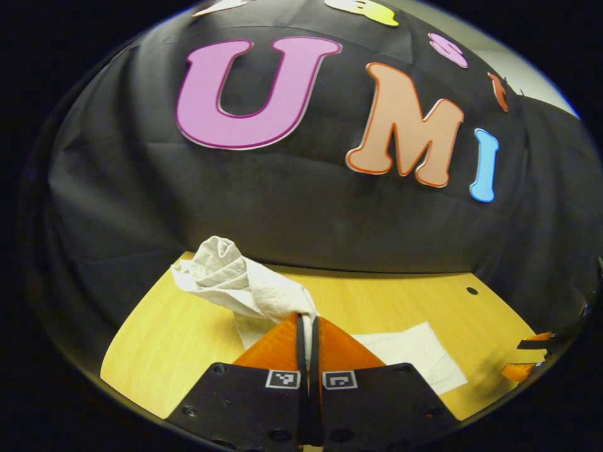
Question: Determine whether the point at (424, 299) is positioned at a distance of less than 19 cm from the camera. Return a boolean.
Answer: False

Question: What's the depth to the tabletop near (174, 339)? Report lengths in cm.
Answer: 25.7 cm

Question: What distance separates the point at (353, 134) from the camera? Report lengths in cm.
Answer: 33.5 cm

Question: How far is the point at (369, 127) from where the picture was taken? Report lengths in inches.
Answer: 12.7 in

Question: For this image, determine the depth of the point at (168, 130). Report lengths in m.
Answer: 0.291 m

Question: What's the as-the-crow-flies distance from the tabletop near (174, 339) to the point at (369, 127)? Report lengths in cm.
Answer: 57.8 cm

